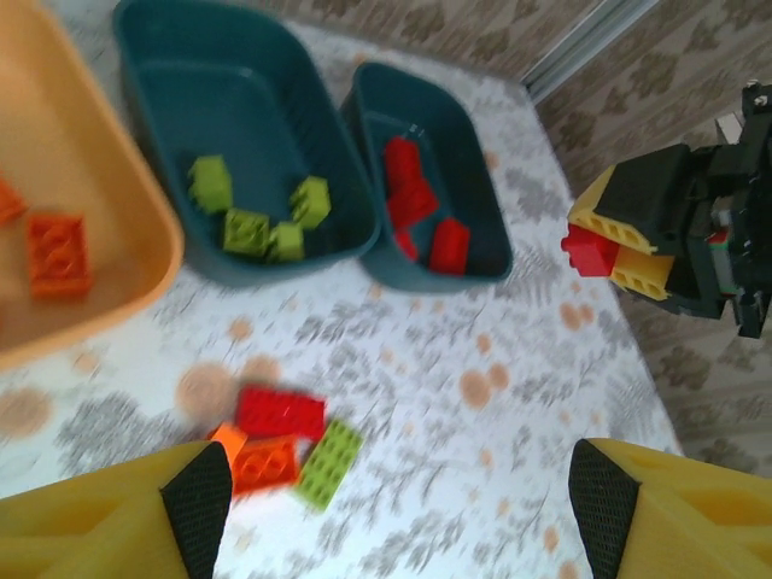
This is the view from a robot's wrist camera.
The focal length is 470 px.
Operator: With x increasing toward the image's left edge, which of the green brick at <322, 473> or the small orange lego at <60, 274> has the smaller x? Return JSON.
Robot: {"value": "the green brick"}
Operator: On a centred gripper, which side is a bumper pad against the small orange lego at <60, 274> least needed, left or right? Return JSON.
Robot: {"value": "right"}
